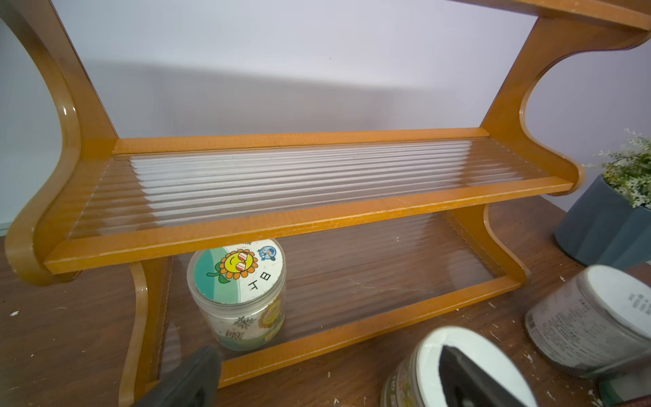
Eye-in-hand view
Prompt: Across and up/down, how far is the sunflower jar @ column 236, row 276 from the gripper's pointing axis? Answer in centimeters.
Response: 7.7 centimeters left, then 4.1 centimeters down

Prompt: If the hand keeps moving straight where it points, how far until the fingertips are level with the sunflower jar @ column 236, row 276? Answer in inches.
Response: About 3.7 inches

